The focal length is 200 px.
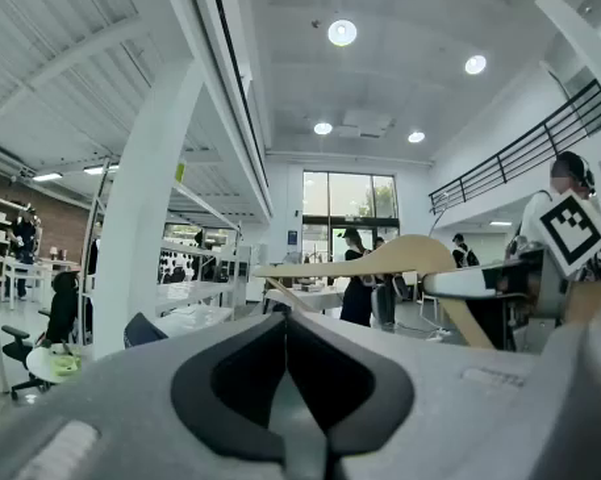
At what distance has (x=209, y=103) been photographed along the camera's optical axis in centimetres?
133.8

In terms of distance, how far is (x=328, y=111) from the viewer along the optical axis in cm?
506.3

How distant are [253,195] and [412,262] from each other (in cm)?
365.3

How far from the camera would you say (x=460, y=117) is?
4.570m

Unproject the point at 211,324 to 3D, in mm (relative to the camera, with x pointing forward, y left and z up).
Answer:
(2021, 969, -952)

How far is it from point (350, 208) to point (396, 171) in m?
2.463

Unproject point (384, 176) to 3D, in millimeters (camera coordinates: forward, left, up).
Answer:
(7042, -3240, 2349)

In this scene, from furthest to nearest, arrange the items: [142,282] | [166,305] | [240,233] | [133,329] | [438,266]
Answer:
[240,233], [166,305], [142,282], [133,329], [438,266]

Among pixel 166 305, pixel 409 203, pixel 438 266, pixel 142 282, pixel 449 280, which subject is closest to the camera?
pixel 449 280

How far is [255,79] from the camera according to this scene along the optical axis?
342.8 centimetres

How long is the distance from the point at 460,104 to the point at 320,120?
4.313m

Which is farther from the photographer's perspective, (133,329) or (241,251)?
(241,251)

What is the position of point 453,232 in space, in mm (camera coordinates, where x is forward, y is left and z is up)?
(6501, -5710, 162)

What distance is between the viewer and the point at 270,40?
2.939 m

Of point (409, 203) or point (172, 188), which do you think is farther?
point (409, 203)

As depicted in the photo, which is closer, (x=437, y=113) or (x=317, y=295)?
(x=317, y=295)

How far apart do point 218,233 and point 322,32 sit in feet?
20.598

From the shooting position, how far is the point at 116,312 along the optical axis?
27.25 inches

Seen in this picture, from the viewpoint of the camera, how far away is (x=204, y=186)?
12.548ft

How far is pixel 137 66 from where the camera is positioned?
1.007 metres

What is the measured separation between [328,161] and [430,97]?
12.685 feet

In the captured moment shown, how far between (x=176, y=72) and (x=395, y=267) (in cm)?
156.6

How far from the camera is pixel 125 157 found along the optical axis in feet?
2.583
